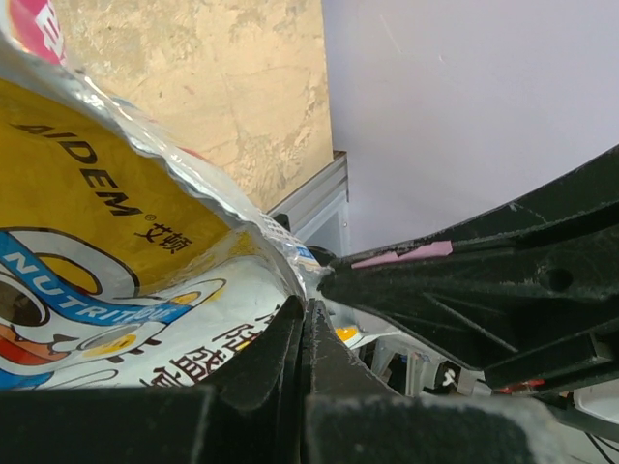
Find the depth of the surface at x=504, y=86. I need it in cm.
Looks like 55.0cm.

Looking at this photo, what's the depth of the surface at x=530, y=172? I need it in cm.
About 58.4cm.

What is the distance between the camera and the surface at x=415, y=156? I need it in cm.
It's 67.0cm away.

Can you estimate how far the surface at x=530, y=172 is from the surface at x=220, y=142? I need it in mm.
Just about 434mm.

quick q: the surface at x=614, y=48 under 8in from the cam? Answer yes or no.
no

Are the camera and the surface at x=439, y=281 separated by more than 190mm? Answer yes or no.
no

